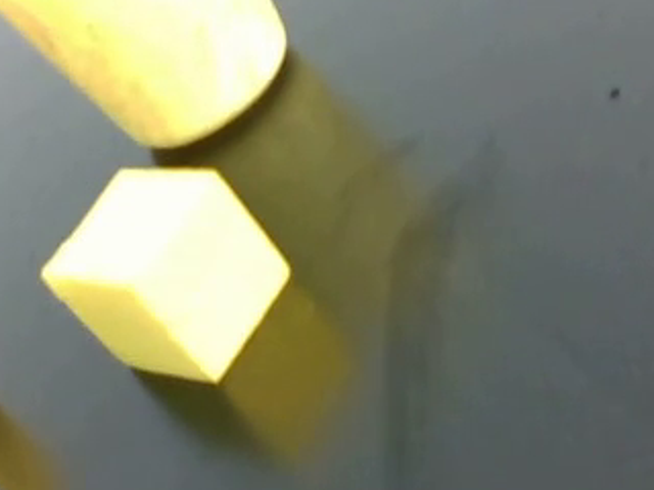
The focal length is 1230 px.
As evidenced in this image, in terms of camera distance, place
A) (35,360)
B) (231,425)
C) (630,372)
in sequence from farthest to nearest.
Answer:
(35,360)
(231,425)
(630,372)

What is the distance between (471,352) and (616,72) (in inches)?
2.75

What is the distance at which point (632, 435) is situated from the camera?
191 mm

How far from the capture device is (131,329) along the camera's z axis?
0.246 meters

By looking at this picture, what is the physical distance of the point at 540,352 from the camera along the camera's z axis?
21.1cm

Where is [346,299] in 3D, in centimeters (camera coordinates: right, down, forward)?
(0.4, 1.1, 24.6)

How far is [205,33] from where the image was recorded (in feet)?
0.995

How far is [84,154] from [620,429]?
0.665ft

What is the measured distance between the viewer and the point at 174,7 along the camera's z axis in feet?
0.970

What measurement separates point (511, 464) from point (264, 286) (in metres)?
0.075

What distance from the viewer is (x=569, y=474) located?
19.2cm

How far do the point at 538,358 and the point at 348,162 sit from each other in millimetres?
83

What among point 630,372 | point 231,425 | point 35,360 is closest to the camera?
point 630,372

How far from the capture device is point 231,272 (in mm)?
246

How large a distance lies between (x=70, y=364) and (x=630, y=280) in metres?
0.130

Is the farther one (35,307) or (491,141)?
(35,307)

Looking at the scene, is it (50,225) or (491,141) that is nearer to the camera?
(491,141)

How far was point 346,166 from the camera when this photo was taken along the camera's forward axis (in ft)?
0.908

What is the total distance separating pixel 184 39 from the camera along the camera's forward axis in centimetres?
30.1

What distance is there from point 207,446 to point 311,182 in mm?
71

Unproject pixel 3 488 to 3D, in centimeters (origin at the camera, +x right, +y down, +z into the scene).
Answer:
(-6.9, 5.3, 25.9)

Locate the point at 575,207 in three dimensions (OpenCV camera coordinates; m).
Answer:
(0.045, -0.007, 0.231)

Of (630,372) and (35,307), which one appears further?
(35,307)
